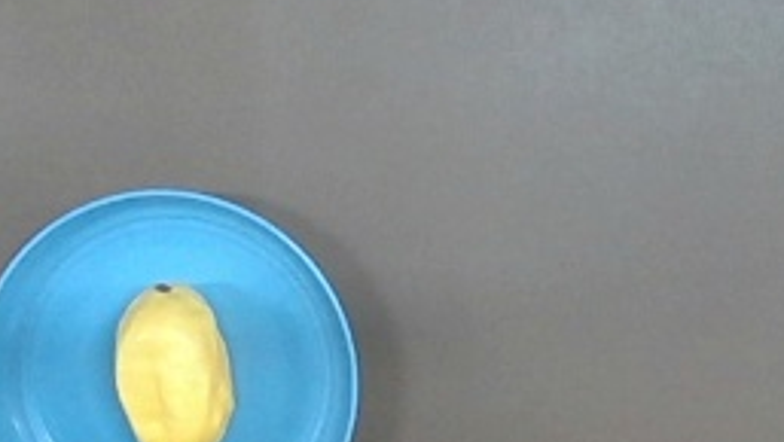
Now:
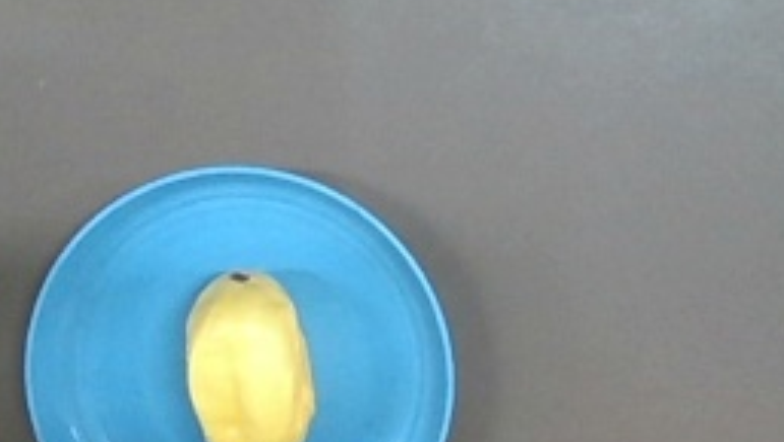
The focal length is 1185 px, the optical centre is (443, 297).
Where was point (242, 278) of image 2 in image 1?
[165, 289]
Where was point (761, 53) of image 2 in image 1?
[630, 84]
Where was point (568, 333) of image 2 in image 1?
[465, 338]
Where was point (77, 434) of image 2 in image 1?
[22, 434]
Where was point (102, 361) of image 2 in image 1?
[44, 367]
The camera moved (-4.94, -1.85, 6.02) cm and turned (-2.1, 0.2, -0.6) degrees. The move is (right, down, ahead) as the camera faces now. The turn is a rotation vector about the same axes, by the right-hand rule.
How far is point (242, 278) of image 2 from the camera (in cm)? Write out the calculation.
In image 1: (165, 289)
Lens distortion: small
Without the rotation = (165, 289) rotated by (2.1, -0.2, 0.6) degrees = (161, 243)
Parallax in x = 161 − 242 = -81 px
Pixels from centre = 161 − 443 = -282 px
Depth = (focal length × move right − pixels from centre × move ahead) ÷ parallax = (1185 × (-4.94) − (-282) × 6.02) ÷ (-81) = (-5853.9 − (-1697.64)) ÷ (-81) = -4156.26 ÷ (-81) = 51.3 cm
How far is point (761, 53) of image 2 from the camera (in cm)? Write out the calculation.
In image 1: (630, 84)
Lens distortion: small
Without the rotation = (630, 84) rotated by (2.1, -0.2, 0.6) degrees = (630, 41)
Parallax in x = 630 − 761 = -131 px
Pixels from centre = 630 − 443 = 187 px
Depth = (focal length × move right − pixels from centre × move ahead) ÷ parallax = (1185 × (-4.94) − 187 × 6.02) ÷ (-131) = (-5853.9 − 1125.74) ÷ (-131) = -6979.64 ÷ (-131) = 53.3 cm
